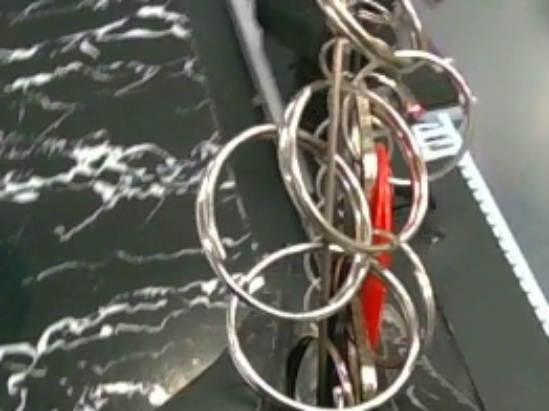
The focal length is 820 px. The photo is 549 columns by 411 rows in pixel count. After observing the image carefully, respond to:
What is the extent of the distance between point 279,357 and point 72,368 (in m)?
0.41

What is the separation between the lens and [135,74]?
0.65m

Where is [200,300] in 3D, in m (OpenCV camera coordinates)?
(-0.046, 0.061, 0.525)

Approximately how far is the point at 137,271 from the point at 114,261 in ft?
0.06

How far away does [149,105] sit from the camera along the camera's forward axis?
2.072ft

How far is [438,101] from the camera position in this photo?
62.6 cm

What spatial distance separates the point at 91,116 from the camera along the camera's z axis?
62.6 cm

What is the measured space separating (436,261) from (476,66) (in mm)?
199

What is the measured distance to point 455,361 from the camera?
19.37 inches

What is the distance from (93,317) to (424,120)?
280 millimetres

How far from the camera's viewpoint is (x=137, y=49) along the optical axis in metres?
0.67

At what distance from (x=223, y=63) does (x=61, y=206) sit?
0.18 metres

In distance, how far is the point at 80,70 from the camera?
0.66 meters

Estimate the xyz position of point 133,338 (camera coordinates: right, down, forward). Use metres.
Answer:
(-0.086, 0.082, 0.510)

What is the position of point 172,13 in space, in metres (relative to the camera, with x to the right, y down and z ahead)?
(-0.084, -0.161, 0.698)

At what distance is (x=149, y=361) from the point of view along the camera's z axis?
50.0 centimetres

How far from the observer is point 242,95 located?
2.100ft

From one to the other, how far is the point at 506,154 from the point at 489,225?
0.07 meters
